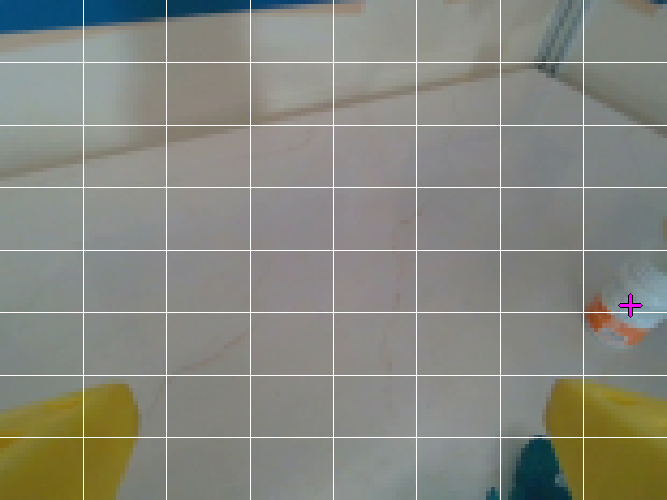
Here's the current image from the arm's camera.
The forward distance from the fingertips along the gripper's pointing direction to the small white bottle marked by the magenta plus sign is 18.6 centimeters.
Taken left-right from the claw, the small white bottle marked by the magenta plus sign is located 21.7 centimeters right.
